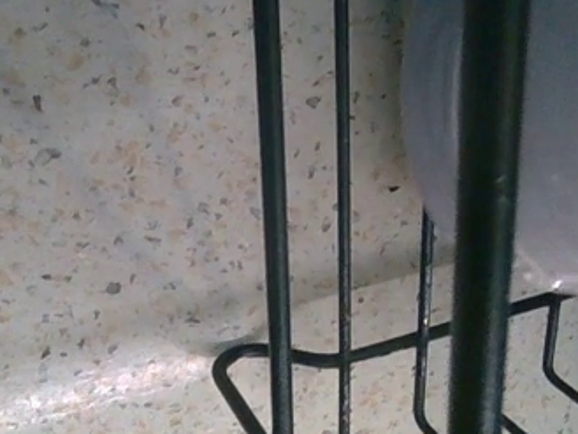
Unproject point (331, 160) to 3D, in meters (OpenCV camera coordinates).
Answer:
(0.011, -0.015, 0.191)

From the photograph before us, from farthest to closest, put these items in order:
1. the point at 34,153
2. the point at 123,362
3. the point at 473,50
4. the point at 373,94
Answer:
the point at 373,94
the point at 123,362
the point at 34,153
the point at 473,50

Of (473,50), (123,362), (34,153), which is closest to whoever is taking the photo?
(473,50)

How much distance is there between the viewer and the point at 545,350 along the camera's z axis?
255 mm

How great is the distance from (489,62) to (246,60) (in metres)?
0.111

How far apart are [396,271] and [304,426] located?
5.5 cm

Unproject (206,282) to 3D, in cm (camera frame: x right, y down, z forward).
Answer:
(-2.2, 1.7, 18.0)

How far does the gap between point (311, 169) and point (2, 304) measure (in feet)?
0.288

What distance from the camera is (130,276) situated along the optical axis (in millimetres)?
168

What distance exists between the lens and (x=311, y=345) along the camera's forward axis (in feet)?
0.664

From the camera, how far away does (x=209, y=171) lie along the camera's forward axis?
6.82 inches

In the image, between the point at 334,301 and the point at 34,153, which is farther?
the point at 334,301

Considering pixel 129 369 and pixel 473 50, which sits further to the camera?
pixel 129 369

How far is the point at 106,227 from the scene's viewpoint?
0.532 ft

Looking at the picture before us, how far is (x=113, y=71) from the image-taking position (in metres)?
0.155

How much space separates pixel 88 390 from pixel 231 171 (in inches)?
2.65

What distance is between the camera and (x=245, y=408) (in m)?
0.172

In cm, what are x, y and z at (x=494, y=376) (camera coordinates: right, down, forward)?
(2.2, 1.7, 7.5)

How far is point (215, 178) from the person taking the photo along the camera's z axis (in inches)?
6.87

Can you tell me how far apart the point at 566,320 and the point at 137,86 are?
181mm

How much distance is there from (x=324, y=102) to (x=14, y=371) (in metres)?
0.105

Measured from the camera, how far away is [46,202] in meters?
0.153
